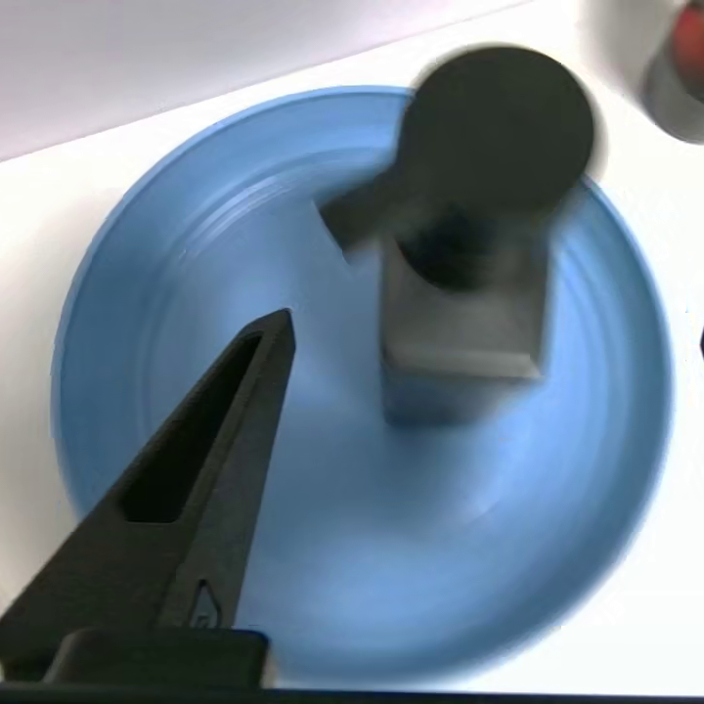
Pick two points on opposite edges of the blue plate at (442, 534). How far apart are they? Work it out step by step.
True size ≈ 20.6 cm
Edge pixels: (140, 181), (603, 575)
Size in the image = √((603 - 140)² + (575 - 181)²) = 608 px
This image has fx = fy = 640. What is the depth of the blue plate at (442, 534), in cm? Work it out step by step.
Depth = focal length · true size / size in the image = 640 · 20.6 / 608 = 21.7 cm
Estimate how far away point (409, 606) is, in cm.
21.0
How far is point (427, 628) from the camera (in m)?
0.205
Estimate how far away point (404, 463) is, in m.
0.230
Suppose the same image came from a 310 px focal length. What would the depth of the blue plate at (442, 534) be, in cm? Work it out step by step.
Depth = focal length · true size / size in the image = 310 · 20.6 / 608 = 10.5 cm
